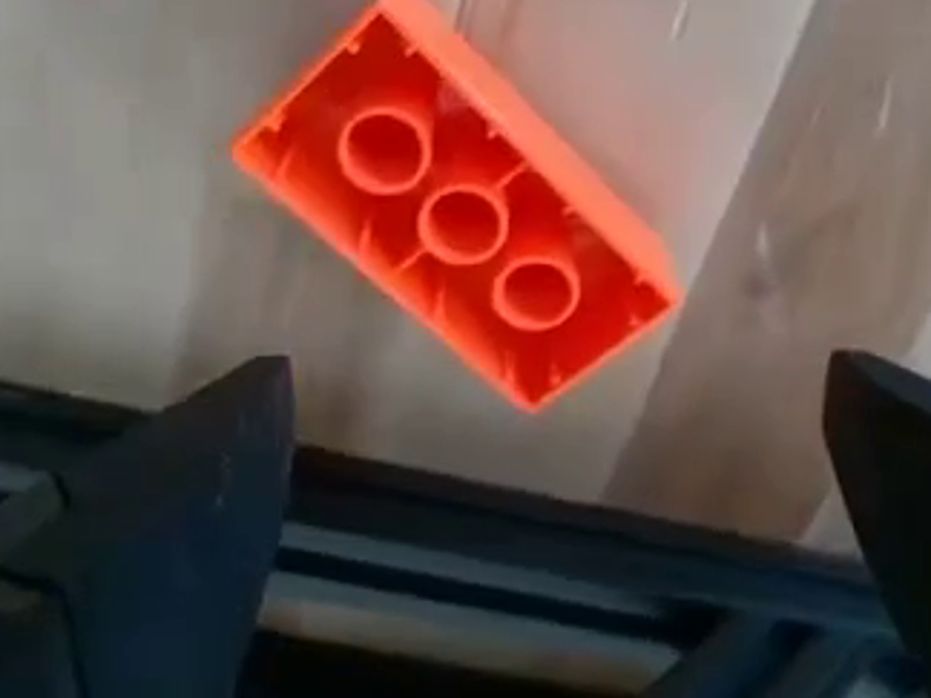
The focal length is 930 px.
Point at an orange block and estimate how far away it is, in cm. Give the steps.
Location: (400, 147)
Edge pixels: (314, 63), (614, 352)
Apparent size = sqrt((614 - 314)^2 + (352 - 63)^2) = 417 px
Real size ≈ 6.3 cm
Distance = focal length * real size / apparent size = 930 * 6.3 / 417 = 14.1 cm
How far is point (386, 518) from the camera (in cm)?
18.4
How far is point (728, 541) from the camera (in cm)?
19.2
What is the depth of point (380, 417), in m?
0.181
